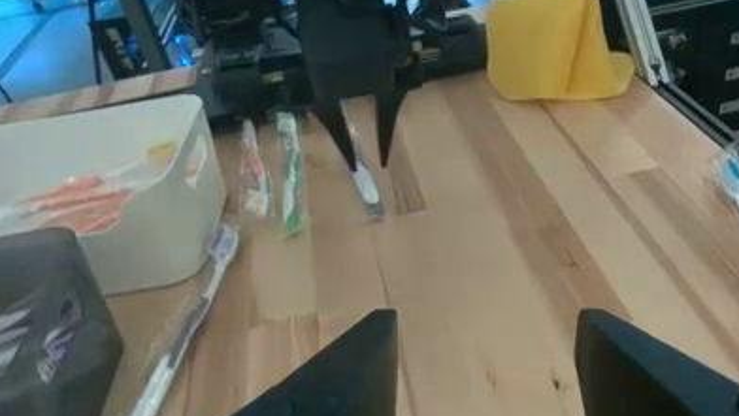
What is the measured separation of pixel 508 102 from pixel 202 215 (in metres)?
0.29

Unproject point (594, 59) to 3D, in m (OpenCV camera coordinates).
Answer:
(0.202, -0.133, 0.530)

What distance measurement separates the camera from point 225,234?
0.46 m

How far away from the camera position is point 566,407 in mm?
293

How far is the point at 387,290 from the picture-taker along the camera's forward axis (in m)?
0.39

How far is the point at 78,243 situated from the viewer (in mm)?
382

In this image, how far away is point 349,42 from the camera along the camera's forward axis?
1.234 feet

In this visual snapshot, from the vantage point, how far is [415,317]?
36.7cm

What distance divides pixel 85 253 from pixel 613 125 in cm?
40.6

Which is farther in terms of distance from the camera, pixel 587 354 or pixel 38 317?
pixel 38 317

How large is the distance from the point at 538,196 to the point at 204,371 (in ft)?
0.83

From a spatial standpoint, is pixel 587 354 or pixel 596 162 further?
pixel 596 162

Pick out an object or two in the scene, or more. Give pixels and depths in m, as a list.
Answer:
- toothbrush [368, 192]: 0.470 m

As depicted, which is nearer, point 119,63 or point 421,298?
point 421,298

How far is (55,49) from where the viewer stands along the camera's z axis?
139.42 inches

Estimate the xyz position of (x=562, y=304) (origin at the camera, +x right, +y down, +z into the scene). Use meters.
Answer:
(0.115, 0.057, 0.349)

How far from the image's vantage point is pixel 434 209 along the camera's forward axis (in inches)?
17.73

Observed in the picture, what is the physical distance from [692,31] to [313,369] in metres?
0.68
